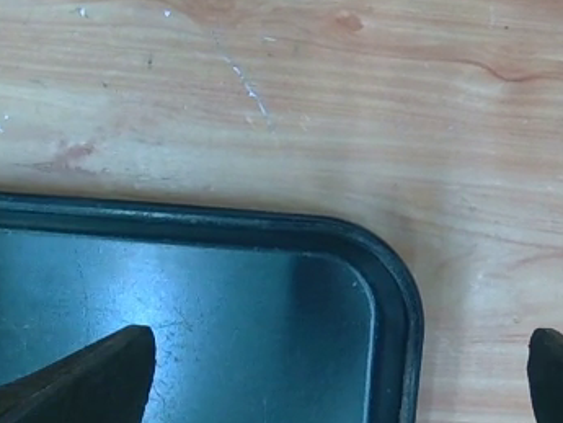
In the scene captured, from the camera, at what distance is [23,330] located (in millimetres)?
246

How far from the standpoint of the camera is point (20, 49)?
0.240 m

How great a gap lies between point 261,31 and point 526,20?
9.4 cm

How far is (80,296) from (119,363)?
0.116 metres

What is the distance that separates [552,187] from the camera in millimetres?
224

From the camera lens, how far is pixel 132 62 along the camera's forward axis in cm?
23.7

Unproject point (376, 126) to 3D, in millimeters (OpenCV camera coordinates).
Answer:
(34, -30, 229)

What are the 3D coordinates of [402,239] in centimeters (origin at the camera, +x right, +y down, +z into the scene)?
(4.5, 1.0, 23.1)

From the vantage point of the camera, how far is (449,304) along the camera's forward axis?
23.1cm

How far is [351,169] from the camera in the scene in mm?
231

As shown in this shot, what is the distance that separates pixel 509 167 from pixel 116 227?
14.3cm

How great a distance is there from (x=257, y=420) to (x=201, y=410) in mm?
21

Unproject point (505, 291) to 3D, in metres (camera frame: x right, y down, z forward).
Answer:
(0.084, 0.030, 0.229)

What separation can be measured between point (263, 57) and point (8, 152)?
0.098 metres

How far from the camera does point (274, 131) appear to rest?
0.233 m

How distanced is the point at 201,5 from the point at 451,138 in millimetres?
99

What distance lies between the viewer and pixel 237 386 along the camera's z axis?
0.240 m

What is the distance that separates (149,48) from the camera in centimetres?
23.6
